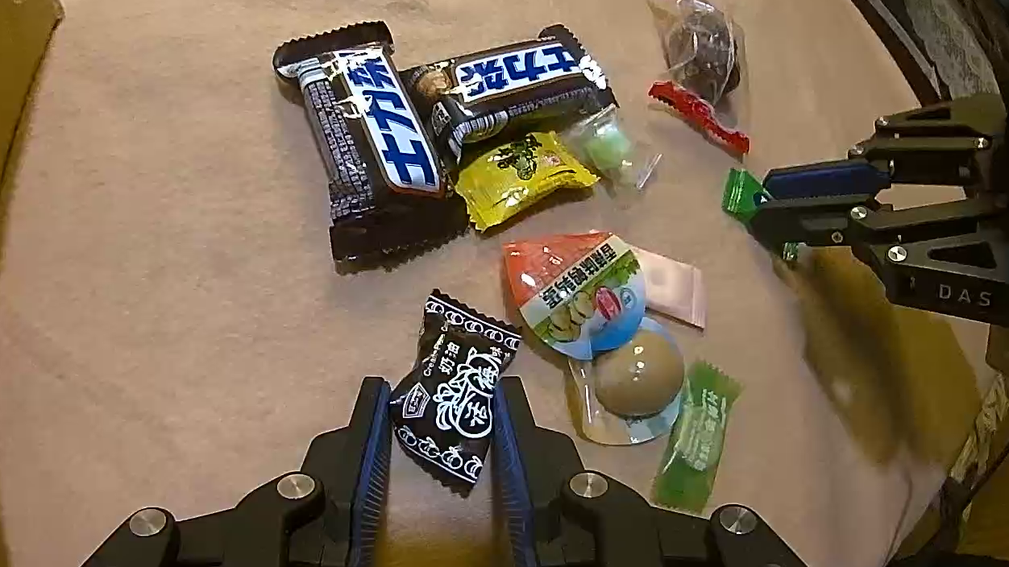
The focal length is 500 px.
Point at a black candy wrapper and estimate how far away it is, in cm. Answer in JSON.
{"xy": [452, 399], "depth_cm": 12.1}
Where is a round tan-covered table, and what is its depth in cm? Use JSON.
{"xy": [170, 181], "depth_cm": 13.4}
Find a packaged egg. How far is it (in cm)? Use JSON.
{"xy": [637, 374], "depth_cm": 12.9}
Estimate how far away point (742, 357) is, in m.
0.153
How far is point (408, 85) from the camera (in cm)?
14.5
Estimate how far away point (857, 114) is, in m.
0.245
